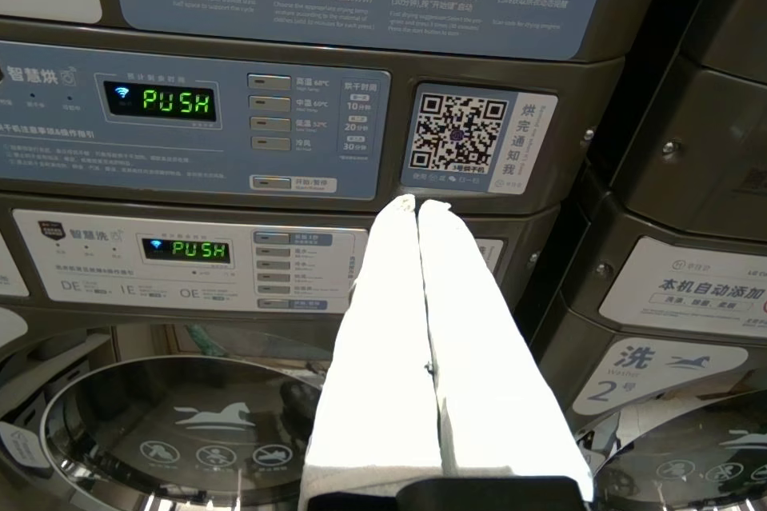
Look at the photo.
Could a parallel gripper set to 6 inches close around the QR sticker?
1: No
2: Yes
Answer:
2
